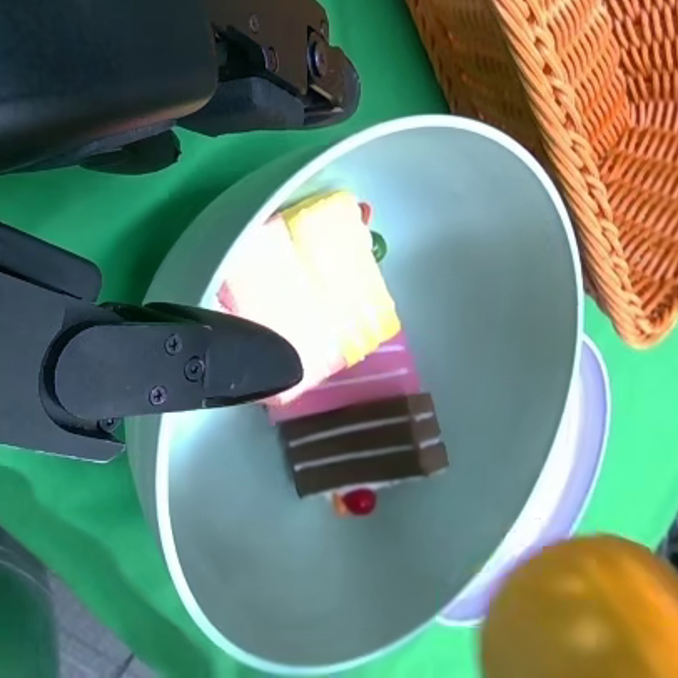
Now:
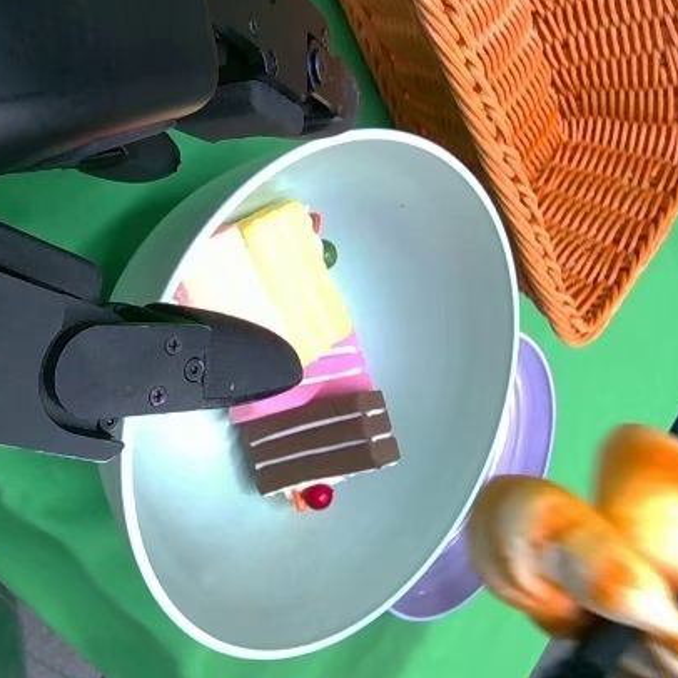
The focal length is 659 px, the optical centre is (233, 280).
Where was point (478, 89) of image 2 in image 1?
[547, 70]
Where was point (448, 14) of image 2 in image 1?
out of view
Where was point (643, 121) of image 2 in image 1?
out of view
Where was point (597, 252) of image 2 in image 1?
[664, 248]
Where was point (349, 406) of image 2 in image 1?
[396, 409]
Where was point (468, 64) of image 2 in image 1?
[538, 43]
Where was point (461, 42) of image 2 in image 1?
[532, 19]
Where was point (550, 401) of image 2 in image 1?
[604, 402]
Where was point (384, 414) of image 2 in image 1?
[433, 419]
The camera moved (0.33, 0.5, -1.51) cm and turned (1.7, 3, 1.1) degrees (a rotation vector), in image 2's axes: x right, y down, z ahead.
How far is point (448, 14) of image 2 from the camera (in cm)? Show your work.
Match in image 1: out of view, so can't triangulate
Depth by eye: about 25.3 cm
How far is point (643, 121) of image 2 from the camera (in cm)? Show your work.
Match in image 1: out of view, so can't triangulate
Depth by eye: about 41.6 cm
